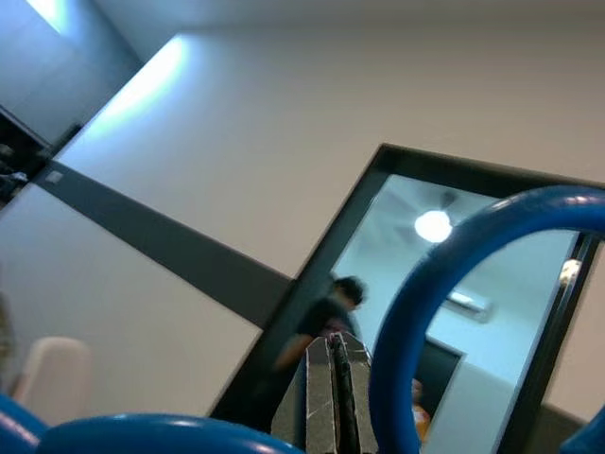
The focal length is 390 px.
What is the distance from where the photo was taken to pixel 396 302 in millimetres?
66

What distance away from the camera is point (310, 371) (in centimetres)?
8.1

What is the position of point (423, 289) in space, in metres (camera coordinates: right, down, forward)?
(0.019, 0.010, 0.063)

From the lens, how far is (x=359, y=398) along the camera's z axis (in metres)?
0.073

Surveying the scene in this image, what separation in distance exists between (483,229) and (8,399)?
0.082 metres

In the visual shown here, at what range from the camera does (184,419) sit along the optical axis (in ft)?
0.208

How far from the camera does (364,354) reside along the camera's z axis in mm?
86

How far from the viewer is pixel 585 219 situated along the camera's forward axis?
6.3 cm

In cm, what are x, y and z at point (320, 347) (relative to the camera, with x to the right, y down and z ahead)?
(0.3, 2.8, 8.9)

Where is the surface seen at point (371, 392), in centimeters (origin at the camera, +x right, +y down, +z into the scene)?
(1.1, 2.9, 6.6)

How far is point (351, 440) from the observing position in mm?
67

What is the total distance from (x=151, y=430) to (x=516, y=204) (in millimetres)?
71

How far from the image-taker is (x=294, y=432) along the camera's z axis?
0.071 metres

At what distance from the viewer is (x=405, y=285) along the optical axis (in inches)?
2.61
